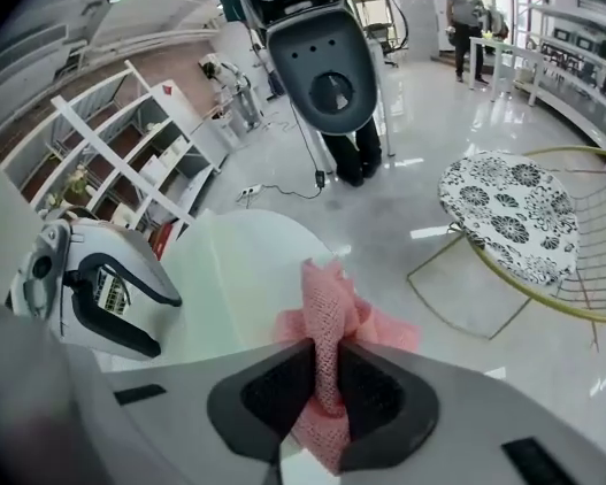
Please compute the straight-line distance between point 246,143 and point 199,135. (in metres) About 0.76 metres
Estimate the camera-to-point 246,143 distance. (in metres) About 2.68 metres
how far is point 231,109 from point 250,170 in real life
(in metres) About 1.96 metres
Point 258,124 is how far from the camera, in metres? About 3.07 metres
